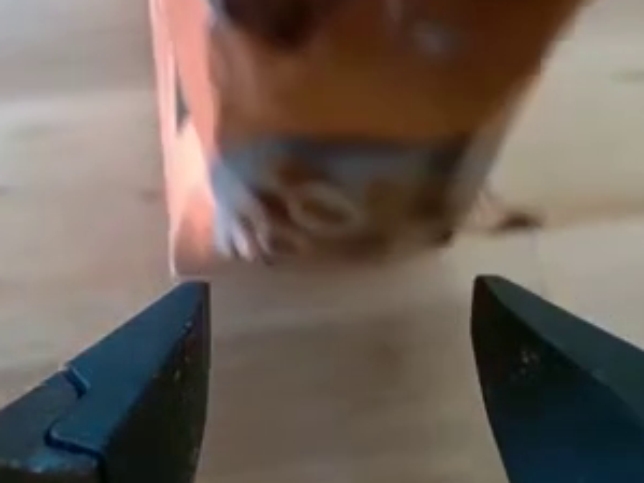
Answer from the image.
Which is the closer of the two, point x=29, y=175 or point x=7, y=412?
That would be point x=7, y=412.
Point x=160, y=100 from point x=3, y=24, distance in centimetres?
4.3 centimetres or so.
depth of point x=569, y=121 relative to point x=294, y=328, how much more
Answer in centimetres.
Close to 2.4 centimetres.
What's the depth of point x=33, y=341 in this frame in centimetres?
About 13.6 centimetres from the camera.
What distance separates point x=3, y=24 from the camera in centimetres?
Its depth is about 15.7 centimetres.
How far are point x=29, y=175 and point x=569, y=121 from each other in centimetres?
My estimate is 12.5 centimetres.
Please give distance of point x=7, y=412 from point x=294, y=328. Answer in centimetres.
I get 8.3 centimetres.
